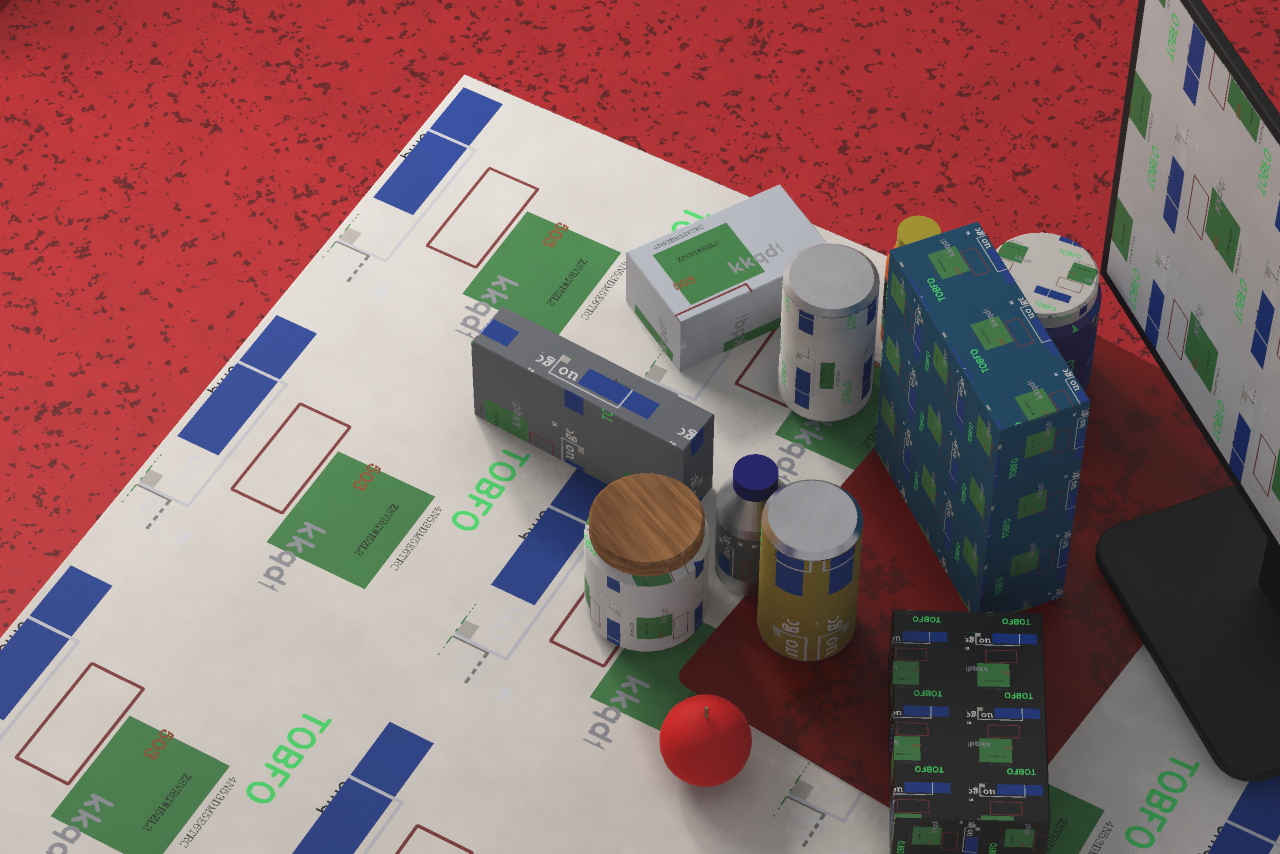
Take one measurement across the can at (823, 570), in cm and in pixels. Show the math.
True span: about 6.5 cm
Endpoints: (759, 568), (858, 572)
Span in the image = sqrt((858 - 759)^2 + (572 - 568)^2) = 99 px
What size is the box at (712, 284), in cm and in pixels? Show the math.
True span: about 14.1 cm
Endpoints: (639, 318), (820, 236)
Span in the image = sqrt((820 - 639)^2 + (318 - 236)^2) = 199 px
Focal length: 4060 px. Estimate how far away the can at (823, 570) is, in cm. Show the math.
Depth = focal length * true span / span in the image = 4060 * 6.5 / 99 = 266.6 cm
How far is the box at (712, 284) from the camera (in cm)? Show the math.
Depth = focal length * true span / span in the image = 4060 * 14.1 / 199 = 287.7 cm
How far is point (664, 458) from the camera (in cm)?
273.9
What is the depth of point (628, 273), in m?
2.877
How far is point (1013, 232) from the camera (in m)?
3.949
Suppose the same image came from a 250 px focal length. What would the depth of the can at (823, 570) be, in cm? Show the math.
Depth = focal length * true span / span in the image = 250 * 6.5 / 99 = 16.4 cm
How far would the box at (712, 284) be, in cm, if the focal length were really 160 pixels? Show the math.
Depth = focal length * true span / span in the image = 160 * 14.1 / 199 = 11.3 cm
